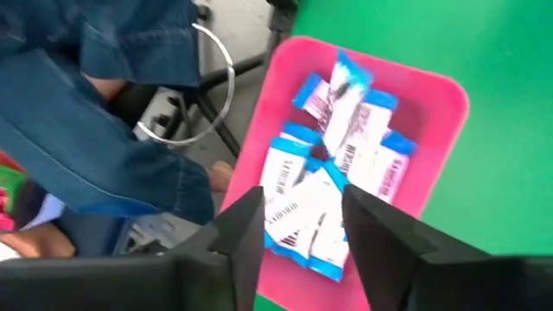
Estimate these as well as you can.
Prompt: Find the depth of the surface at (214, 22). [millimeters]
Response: 1206 mm.

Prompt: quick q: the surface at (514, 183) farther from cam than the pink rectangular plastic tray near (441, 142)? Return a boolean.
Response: True

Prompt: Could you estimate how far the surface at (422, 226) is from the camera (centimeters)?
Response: 7.1 cm.

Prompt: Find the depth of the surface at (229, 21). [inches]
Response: 46.8 in.

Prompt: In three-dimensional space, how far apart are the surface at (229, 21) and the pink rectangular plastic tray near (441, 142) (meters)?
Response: 1.188 m.

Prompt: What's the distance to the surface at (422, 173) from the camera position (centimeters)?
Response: 20.0 cm.

